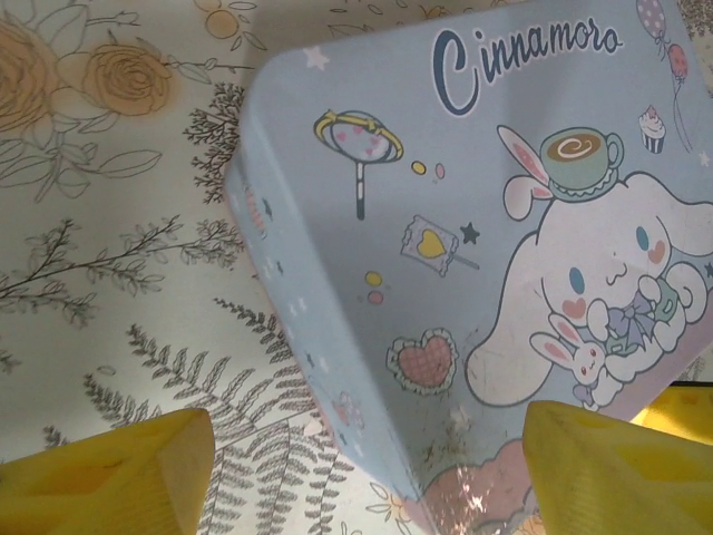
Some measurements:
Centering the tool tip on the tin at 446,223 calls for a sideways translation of 20 millimeters right.
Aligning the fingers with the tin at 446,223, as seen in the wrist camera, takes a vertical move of 34 millimeters up.
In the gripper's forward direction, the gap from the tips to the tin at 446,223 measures 34 millimeters.
